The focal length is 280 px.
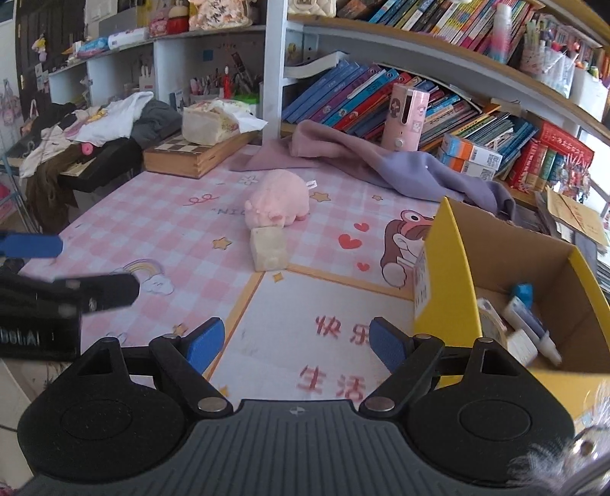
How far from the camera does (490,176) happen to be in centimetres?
54.3

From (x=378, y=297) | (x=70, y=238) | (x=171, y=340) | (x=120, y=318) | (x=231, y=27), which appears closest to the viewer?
(x=171, y=340)

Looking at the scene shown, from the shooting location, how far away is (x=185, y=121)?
1.643ft

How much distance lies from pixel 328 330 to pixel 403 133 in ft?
1.517

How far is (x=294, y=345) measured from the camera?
0.275 m

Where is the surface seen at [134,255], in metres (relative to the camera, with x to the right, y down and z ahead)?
(-0.222, 0.001, 0.351)

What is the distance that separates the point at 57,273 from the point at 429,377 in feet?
1.479

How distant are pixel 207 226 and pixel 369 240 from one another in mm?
240

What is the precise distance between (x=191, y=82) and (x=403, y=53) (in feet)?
2.097

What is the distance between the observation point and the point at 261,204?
1.184 feet

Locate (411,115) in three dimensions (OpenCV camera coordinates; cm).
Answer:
(24.2, -28.8, 50.7)

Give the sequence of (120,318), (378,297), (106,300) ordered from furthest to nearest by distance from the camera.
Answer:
(378,297) > (120,318) > (106,300)

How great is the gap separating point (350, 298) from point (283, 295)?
78 mm

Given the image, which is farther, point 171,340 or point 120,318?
point 120,318

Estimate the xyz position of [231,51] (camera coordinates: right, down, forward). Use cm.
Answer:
(-21.7, -69.8, 78.5)

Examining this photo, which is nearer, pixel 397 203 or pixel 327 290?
pixel 327 290

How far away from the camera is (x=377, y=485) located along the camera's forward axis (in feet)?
0.114

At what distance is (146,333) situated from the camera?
0.266 metres

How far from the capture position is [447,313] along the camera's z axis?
21.5 centimetres

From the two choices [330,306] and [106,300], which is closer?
[106,300]

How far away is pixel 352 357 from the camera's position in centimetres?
26.7

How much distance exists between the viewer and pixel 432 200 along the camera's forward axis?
0.522 m

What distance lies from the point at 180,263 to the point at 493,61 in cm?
69.7
